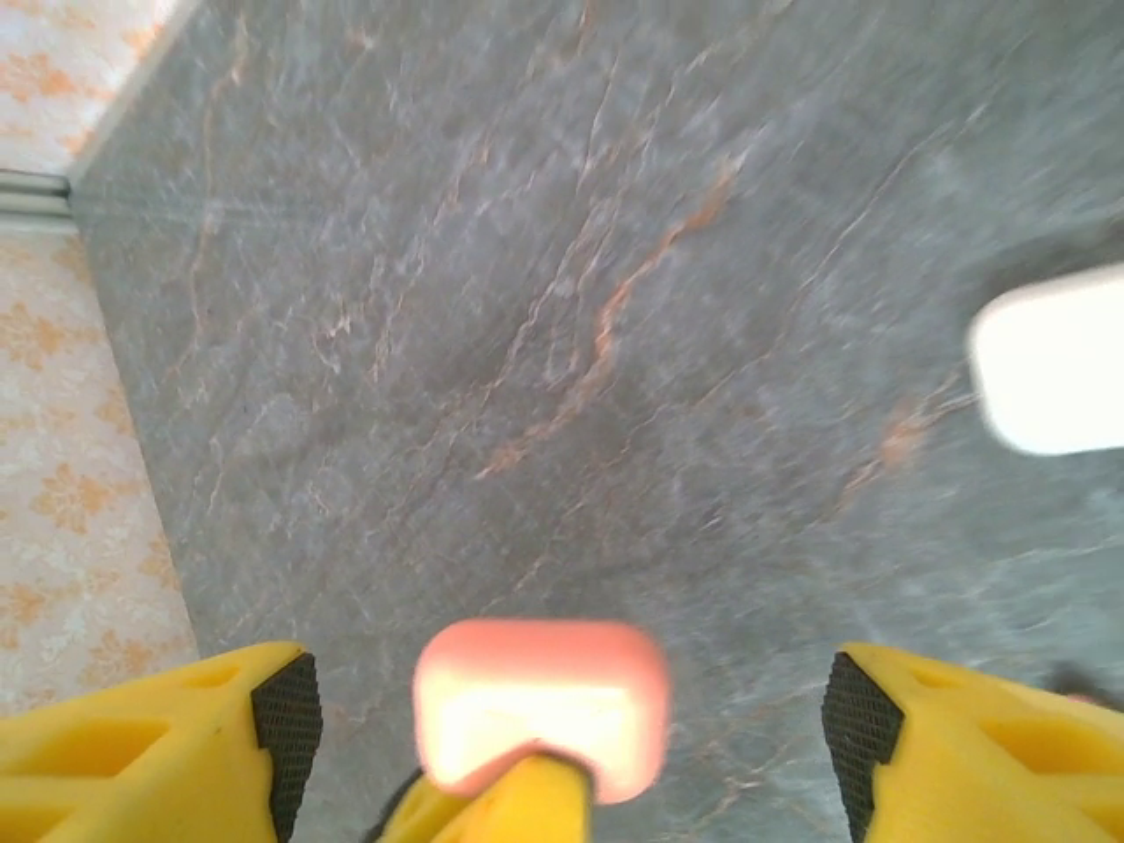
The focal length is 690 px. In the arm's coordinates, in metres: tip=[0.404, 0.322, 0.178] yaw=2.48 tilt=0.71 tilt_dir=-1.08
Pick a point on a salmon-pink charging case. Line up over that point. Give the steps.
Salmon-pink charging case: pixel (510, 692)
Spot straight below the gripper: (881, 455)
Error right in the picture ≈ -0.045 m
Error up in the picture ≈ -0.037 m
Picture right, in the arm's axes = (cos(yaw), sin(yaw)) = (cos(2.48), sin(2.48)) = (-0.789, 0.614)
Picture up, in the arm's axes = (-sin(yaw), cos(yaw)) = (-0.614, -0.789)
Move = error right × picture right + error up × picture up = -0.045 × (-0.789, 0.614) + (-0.037) × (-0.614, -0.789) = (0.058, 0.002) m
New position = tip + move = (0.404, 0.322) + (0.058, 0.002) = (0.462, 0.324) m
Distance to move = √(0.058² + 0.002²) = 0.058 m
Lined up before the move (within 0.02 m)? 0.058 ≥ 0.02, so no
